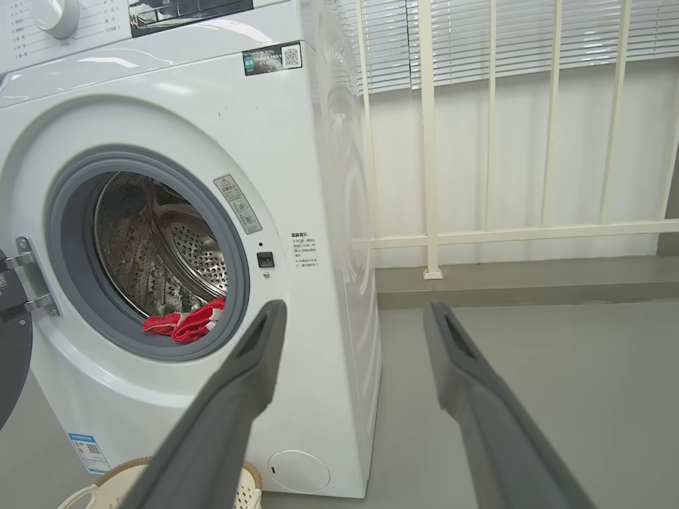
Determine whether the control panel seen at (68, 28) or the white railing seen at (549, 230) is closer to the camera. The control panel.
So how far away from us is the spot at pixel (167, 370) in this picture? 22.4 in.
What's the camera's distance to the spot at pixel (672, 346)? 32.1 in.
